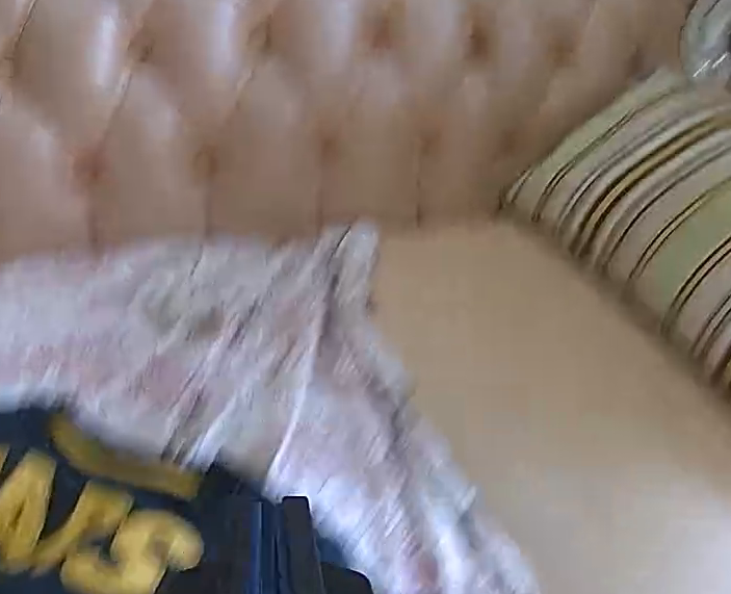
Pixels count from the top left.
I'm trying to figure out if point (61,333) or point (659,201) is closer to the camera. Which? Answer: point (61,333)
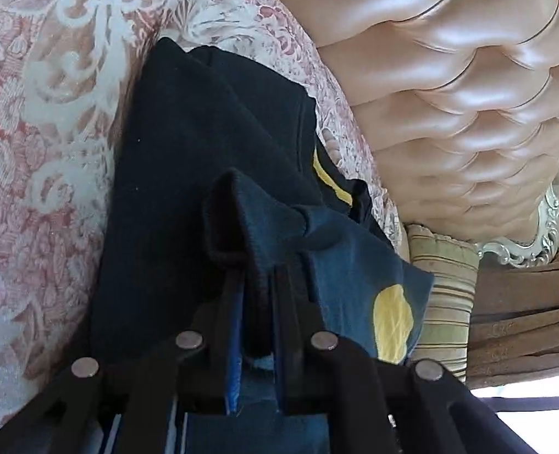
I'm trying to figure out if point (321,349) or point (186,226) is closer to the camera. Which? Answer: point (321,349)
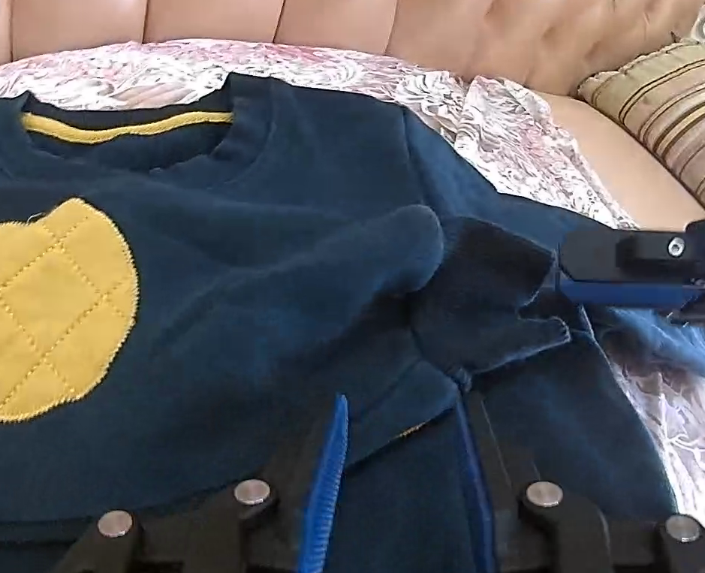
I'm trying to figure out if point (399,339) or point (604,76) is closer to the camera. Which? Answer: point (399,339)
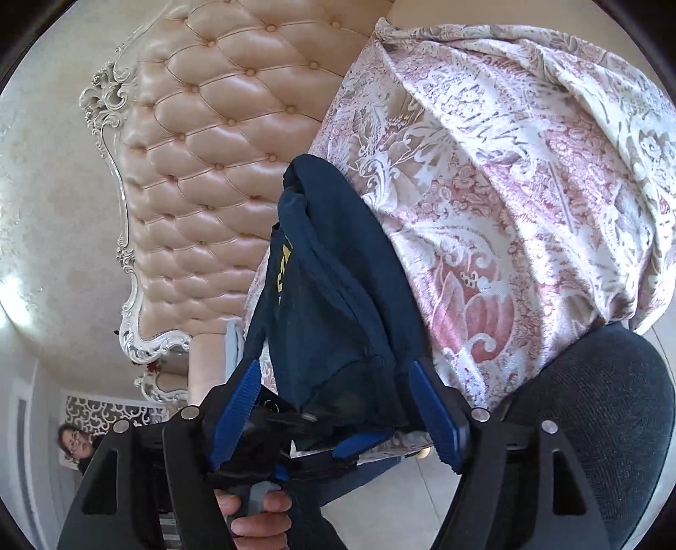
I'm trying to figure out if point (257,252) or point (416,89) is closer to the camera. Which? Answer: point (416,89)
